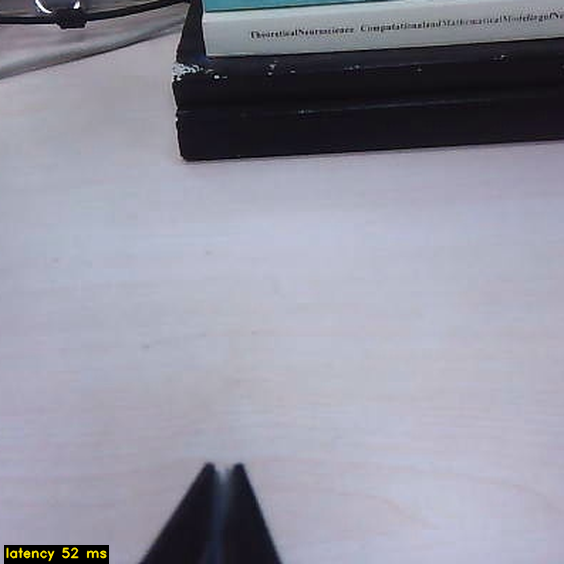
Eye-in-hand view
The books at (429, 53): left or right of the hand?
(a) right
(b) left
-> a
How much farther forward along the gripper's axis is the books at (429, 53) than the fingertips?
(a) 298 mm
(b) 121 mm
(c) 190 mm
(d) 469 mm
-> a
